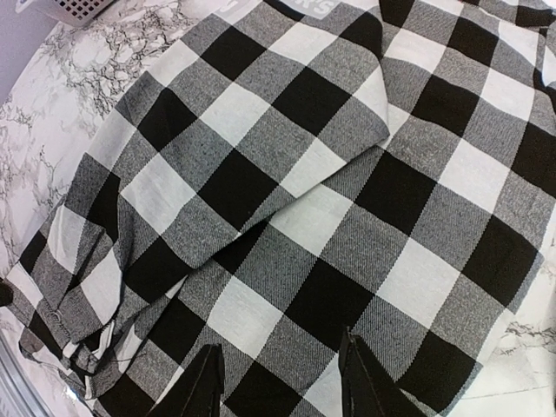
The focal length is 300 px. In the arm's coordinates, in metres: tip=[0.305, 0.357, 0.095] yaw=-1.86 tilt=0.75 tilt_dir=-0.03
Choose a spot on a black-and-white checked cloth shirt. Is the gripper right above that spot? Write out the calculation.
Black-and-white checked cloth shirt: at (306, 177)
Going straight down, the gripper lands at: (303, 328)
Error right in the image ≈ 0.006 m
Error up in the image ≈ 0.086 m
Image right, in the arm's axes = (cos(yaw), sin(yaw)) = (cos(-1.86), sin(-1.86)) = (-0.285, -0.958)
Image up, in the arm's axes = (-sin(yaw), cos(yaw)) = (0.958, -0.285)
Move = error right · image right + error up · image up = 0.006 · (-0.285, -0.958) + 0.086 · (0.958, -0.285) = (0.081, -0.030) m
New position = tip + move = (0.305, 0.357) + (0.081, -0.030) = (0.386, 0.327) m
Distance to move = √(0.081² + (-0.030)²) = 0.086 m
Lined up (within 0.02 m)? 0.086 ≥ 0.02, so no
